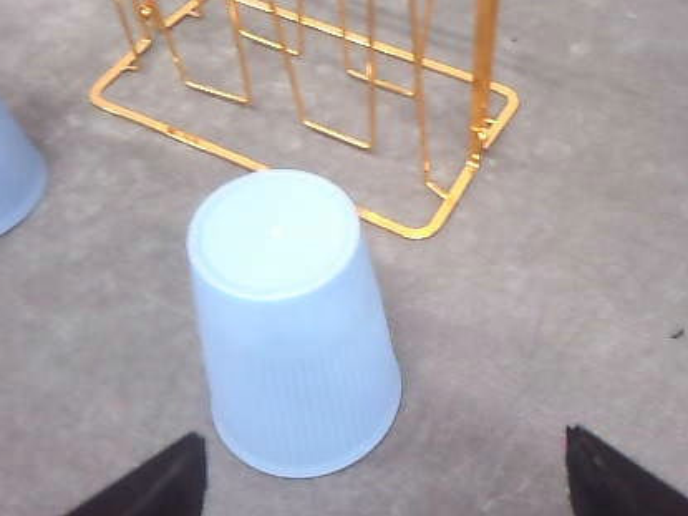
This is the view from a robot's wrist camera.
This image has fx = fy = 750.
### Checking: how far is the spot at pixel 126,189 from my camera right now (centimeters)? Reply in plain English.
The spot at pixel 126,189 is at a depth of 41.1 centimeters.

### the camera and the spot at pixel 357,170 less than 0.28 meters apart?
No

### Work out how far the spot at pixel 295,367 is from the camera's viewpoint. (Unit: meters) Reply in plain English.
In camera coordinates, the spot at pixel 295,367 has a depth of 0.253 meters.

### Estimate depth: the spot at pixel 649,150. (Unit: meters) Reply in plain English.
Relative to the camera, the spot at pixel 649,150 sits at a depth of 0.408 meters.

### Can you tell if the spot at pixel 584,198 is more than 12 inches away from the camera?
Yes

